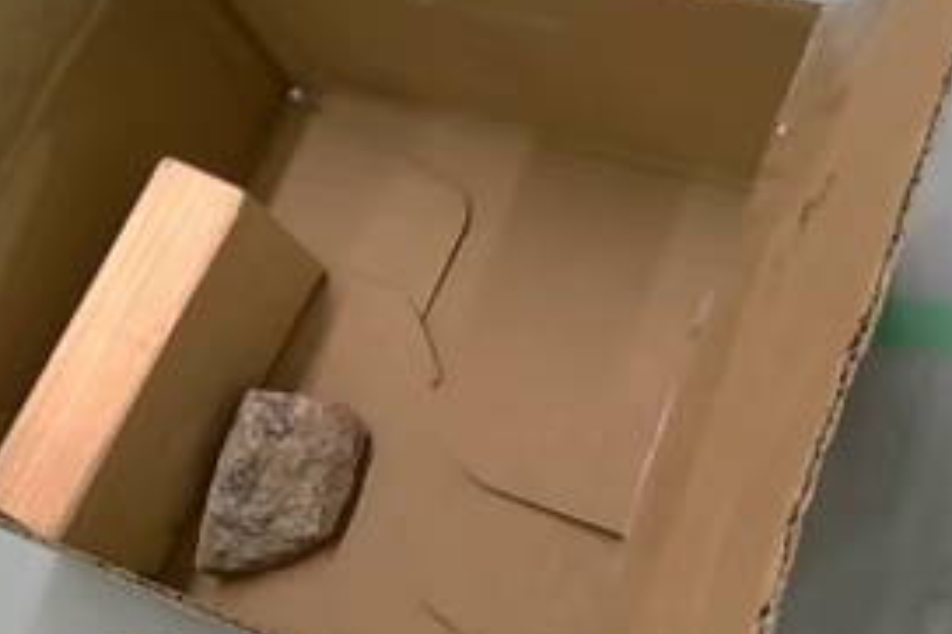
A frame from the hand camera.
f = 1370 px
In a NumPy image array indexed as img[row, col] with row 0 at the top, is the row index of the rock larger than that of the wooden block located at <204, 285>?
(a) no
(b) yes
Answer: b
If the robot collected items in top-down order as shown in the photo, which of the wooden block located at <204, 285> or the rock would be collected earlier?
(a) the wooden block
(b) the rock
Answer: a
